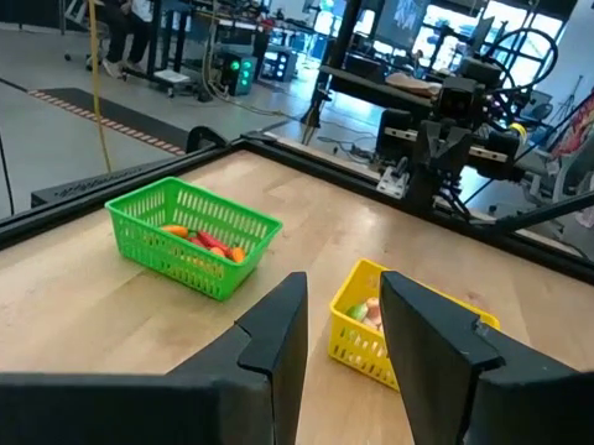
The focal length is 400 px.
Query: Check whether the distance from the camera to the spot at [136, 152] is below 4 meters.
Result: yes
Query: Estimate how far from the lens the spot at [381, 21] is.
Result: 1.25 meters
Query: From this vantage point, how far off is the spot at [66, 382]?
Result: 0.04 meters
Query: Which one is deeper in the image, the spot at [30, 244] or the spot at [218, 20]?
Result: the spot at [218, 20]
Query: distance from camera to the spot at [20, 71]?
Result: 3.52 meters
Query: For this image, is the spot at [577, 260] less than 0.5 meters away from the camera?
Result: no
